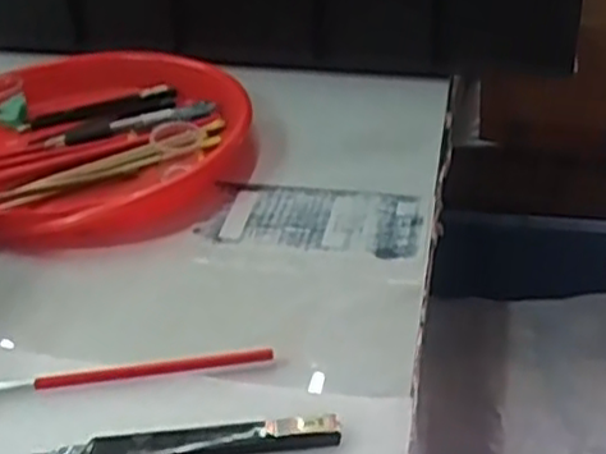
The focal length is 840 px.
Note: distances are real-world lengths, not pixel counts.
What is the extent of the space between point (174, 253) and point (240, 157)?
0.104 metres

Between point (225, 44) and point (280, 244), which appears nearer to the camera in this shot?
point (280, 244)

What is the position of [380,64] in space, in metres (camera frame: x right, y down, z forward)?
(0.073, -0.152, 0.782)

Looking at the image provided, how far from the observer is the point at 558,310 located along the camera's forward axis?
85.0 centimetres

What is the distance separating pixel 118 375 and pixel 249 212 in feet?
0.568

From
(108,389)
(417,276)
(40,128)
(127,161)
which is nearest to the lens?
(108,389)

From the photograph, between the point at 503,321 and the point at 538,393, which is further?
the point at 503,321

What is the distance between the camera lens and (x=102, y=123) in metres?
0.661

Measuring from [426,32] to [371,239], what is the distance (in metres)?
0.323

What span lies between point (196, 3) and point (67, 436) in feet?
1.701

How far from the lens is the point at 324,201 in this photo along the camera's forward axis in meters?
0.582

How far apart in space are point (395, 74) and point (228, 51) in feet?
0.581

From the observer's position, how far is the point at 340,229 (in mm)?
556

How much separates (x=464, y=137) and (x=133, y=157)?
3.308 ft

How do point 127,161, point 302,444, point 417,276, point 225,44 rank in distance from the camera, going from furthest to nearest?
point 225,44 > point 127,161 > point 417,276 > point 302,444

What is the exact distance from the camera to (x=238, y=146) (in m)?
0.622

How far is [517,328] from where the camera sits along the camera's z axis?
837mm

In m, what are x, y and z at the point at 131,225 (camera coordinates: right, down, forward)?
(-0.118, -0.001, 0.572)

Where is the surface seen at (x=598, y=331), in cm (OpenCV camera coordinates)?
(28.4, 10.0, 80.8)

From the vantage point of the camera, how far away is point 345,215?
1.868ft

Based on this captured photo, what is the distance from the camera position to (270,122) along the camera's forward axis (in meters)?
0.718

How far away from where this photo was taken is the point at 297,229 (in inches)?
22.08

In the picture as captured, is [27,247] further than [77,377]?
Yes
